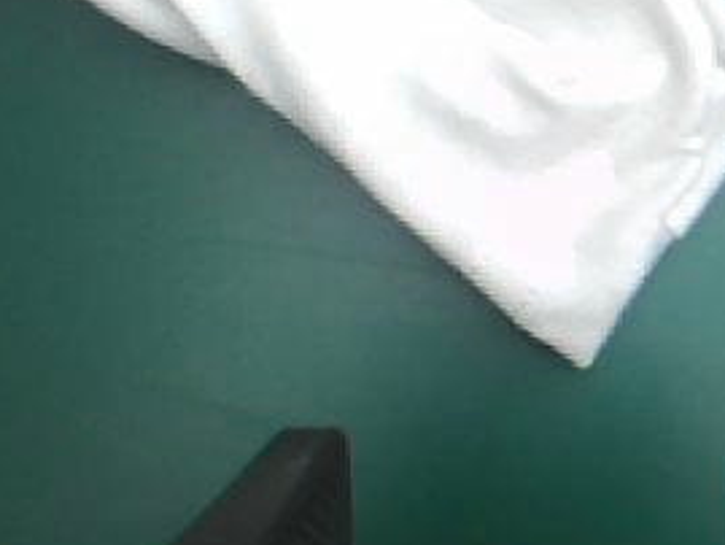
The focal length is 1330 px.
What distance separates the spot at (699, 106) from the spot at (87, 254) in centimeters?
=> 8.5 cm
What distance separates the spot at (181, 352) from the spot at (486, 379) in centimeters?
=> 4.1 cm
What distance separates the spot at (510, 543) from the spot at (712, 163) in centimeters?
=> 5.7 cm
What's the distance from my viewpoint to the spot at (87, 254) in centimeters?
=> 18.8 cm
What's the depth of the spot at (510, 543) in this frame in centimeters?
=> 17.7 cm
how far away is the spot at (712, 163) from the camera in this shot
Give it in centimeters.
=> 17.3 cm
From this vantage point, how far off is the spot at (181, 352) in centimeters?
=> 18.5 cm
